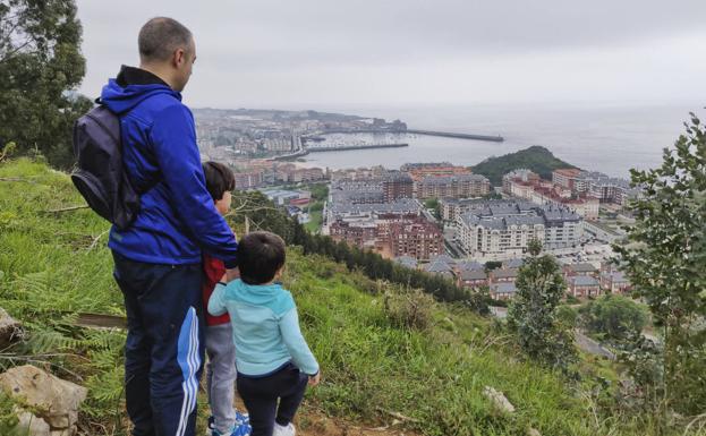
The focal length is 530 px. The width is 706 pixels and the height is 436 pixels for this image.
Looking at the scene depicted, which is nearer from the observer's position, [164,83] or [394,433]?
[164,83]

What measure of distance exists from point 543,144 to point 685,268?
257 ft

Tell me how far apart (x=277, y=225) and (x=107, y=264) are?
5.24 m

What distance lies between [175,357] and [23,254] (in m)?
1.82

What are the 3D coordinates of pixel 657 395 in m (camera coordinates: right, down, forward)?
(1.49, 0.87, 2.61)

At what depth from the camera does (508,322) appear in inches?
210

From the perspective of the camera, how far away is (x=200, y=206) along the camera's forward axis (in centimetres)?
132

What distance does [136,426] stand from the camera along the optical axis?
62.8 inches

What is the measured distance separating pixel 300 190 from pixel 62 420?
52.0m

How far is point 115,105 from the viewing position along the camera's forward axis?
1342 millimetres

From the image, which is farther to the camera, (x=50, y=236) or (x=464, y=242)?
(x=464, y=242)

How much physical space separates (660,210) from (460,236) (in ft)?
128

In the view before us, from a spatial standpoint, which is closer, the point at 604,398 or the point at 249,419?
the point at 249,419

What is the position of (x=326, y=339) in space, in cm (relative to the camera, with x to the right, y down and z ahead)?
(-13, 62, 273)

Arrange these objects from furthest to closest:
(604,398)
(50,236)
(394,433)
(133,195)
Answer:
(50,236) → (604,398) → (394,433) → (133,195)

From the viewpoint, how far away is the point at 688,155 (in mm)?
2789

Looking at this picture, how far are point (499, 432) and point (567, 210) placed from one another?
44.0 metres

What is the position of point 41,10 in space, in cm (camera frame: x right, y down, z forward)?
(-586, -390, 1003)

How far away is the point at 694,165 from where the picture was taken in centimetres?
276

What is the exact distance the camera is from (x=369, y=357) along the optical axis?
2.68m

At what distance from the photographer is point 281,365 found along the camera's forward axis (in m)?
1.62

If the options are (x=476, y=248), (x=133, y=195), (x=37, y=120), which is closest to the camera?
(x=133, y=195)

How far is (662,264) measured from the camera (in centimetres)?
274
